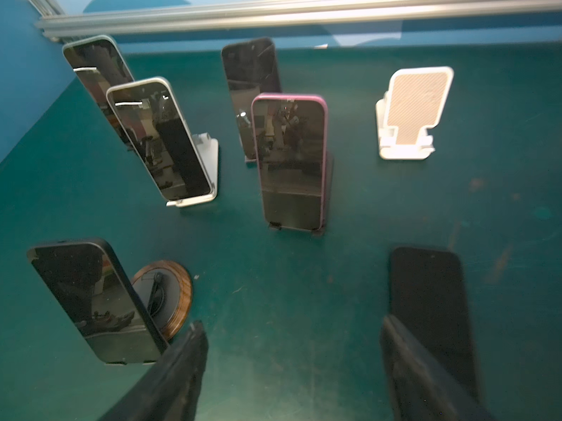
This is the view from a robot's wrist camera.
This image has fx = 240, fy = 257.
**Question:** Does the silver phone at pixel (144, 105) span less than 0.1 metres in width? Return JSON.
**Answer:** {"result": true}

**Question:** The purple-edged phone at pixel (288, 117): which way does the dark phone at pixel (78, 267) have to move to get there, right or left? Return JSON.
**Answer:** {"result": "right"}

**Question:** With the gripper camera view in mind, would the purple-edged phone at pixel (288, 117) be narrower than 0.2 metres? Return JSON.
**Answer:** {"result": true}

**Question:** in this photo, which way does the silver phone at pixel (144, 105) have to slide to end up at the purple-edged phone at pixel (288, 117): right or left? Return JSON.
**Answer:** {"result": "right"}

**Question:** What horizontal direction, left or right, takes the white stand at pixel (205, 143) to the dark phone at pixel (78, 267) in this picture? Return JSON.
**Answer:** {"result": "left"}

**Question:** versus the white stand at pixel (205, 143), is the purple-edged phone at pixel (288, 117) farther or closer in camera depth? Return JSON.
**Answer:** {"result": "closer"}

